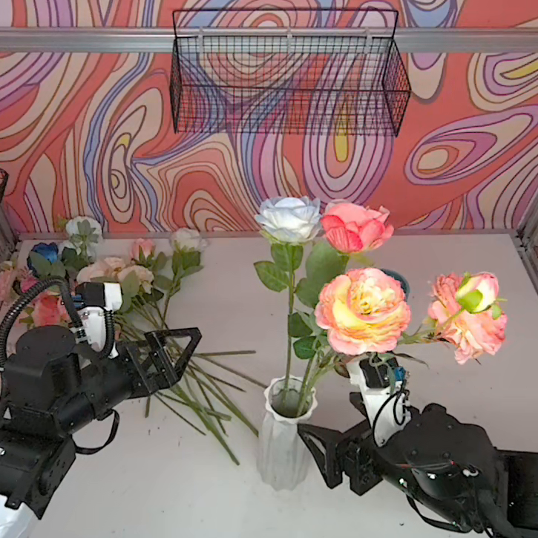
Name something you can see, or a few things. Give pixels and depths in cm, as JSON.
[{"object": "blue artificial rose", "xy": [49, 251], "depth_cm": 108.1}]
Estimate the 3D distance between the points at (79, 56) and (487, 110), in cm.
78.1
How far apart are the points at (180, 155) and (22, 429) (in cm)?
71.9
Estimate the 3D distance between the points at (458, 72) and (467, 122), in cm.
11.9
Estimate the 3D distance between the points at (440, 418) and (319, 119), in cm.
75.0
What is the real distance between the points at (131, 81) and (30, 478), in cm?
75.6
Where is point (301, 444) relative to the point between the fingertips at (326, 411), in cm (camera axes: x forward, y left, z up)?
7.4, 2.3, -6.2
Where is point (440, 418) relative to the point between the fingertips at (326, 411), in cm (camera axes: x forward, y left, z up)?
-18.4, -7.3, 3.5
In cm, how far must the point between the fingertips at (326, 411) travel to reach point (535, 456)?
23.8
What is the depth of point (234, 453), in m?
0.908
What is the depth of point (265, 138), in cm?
111.2
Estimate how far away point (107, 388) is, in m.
0.603
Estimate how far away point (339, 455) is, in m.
0.572
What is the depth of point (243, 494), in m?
0.884
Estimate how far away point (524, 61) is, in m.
0.999
